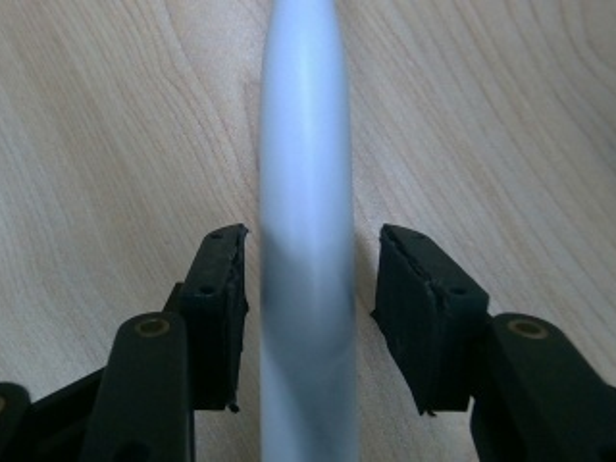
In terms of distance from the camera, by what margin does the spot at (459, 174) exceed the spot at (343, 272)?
3.7 centimetres
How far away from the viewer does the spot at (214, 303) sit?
6.9 centimetres
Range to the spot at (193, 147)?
12.4 centimetres
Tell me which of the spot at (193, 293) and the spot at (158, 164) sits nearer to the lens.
the spot at (193, 293)
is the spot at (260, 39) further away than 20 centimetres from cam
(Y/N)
N
